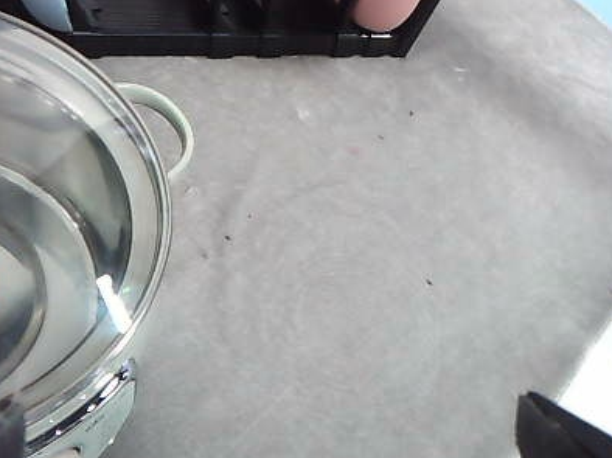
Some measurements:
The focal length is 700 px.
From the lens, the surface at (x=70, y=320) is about 15.7 inches away.
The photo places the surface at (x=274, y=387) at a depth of 18.3 inches.
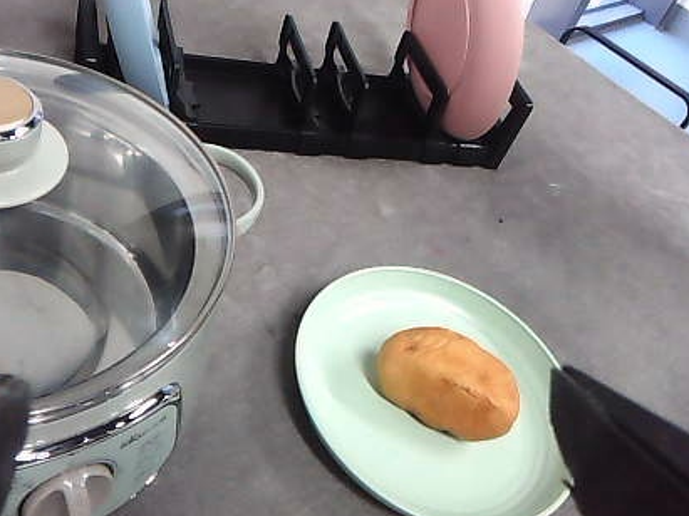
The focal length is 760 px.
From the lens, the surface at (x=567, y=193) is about 30.8 inches away.
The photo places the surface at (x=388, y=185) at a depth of 27.5 inches.
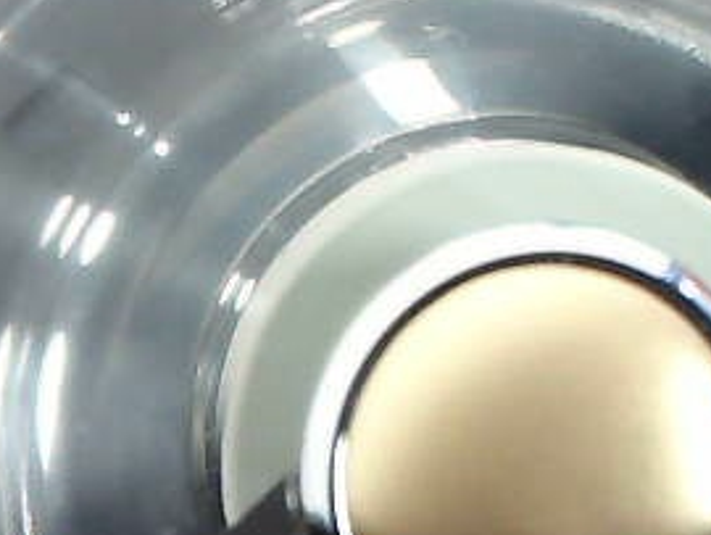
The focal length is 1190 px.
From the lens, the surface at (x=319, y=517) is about 4.0 inches away.
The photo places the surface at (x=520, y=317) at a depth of 4.0 inches.
